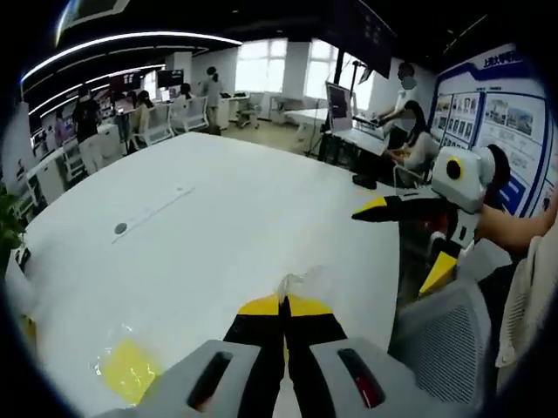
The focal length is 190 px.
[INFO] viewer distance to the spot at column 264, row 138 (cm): 353.9
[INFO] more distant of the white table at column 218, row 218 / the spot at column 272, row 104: spot at column 272, row 104
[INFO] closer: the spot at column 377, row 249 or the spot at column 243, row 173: spot at column 377, row 249
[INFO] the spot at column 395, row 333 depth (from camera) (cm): 22.3
